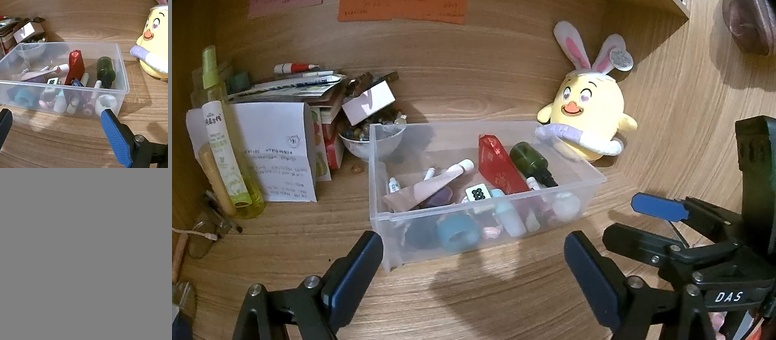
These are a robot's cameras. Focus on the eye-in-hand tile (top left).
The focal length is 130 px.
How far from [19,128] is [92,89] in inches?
5.94

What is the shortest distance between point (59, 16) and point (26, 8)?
0.119 m

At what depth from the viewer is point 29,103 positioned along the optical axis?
0.231 meters

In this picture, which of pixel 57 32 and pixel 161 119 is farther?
pixel 57 32

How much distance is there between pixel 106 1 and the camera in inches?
12.77

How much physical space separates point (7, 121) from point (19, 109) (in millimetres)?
176

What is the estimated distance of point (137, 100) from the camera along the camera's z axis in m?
0.264

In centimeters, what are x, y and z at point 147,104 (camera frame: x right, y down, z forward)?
(13.3, 4.3, 25.3)

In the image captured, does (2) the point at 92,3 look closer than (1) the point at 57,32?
Yes

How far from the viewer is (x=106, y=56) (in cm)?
30.8

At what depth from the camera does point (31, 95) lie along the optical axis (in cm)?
21.3

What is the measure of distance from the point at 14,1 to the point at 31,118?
1.251 feet

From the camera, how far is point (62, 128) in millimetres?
219

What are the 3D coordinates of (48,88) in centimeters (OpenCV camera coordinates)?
(-5.3, 0.7, 19.4)

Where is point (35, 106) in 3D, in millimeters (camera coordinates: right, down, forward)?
(-90, 42, 234)

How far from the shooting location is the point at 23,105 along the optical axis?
24.0cm

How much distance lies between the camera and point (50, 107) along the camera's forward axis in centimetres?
22.9

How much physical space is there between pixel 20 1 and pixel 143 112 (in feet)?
1.526

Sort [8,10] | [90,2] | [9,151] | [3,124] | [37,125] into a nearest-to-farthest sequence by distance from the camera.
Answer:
[3,124]
[9,151]
[37,125]
[90,2]
[8,10]

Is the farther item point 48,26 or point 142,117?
point 48,26

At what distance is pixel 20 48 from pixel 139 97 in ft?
1.048

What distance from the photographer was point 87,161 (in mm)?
174

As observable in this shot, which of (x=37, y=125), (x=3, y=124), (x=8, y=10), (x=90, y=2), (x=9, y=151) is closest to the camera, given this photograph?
(x=3, y=124)
